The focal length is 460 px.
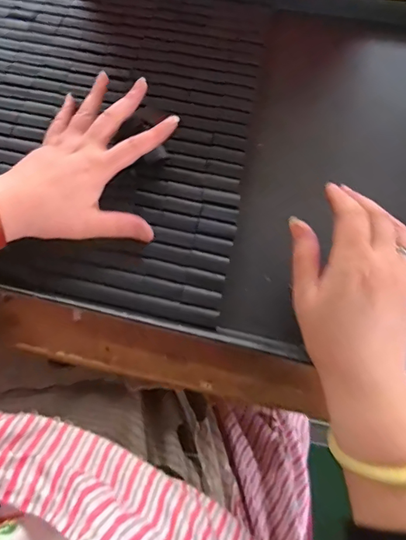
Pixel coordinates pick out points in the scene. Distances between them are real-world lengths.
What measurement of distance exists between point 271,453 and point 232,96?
345 mm

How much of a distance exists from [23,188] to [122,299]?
0.390 feet

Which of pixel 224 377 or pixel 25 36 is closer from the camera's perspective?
pixel 224 377

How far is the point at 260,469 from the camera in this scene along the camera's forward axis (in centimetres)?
47.9

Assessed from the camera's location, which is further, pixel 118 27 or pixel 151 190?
pixel 118 27

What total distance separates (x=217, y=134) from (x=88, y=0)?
233 mm

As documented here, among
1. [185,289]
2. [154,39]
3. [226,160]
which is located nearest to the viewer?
[185,289]

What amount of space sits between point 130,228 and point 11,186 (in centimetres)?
10.1

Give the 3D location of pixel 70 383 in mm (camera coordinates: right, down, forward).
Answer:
(-129, 107, 454)

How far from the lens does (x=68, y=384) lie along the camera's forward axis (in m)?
0.453

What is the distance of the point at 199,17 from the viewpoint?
467 mm

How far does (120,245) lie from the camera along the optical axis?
0.384 metres

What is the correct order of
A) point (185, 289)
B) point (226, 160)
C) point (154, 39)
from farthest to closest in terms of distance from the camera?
1. point (154, 39)
2. point (226, 160)
3. point (185, 289)

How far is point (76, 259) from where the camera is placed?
0.381m

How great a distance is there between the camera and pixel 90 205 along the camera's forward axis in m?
0.368

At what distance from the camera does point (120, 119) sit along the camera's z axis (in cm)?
38.5

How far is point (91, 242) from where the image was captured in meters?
0.384

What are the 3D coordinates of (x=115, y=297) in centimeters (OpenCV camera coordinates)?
(-7.2, 2.1, 37.6)

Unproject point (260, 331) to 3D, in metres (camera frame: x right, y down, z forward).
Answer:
(0.042, 0.045, 0.376)

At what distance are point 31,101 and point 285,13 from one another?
29.6 centimetres

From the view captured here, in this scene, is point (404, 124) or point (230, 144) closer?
point (230, 144)

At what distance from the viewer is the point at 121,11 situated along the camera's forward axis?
467 millimetres

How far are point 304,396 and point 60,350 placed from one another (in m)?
0.196
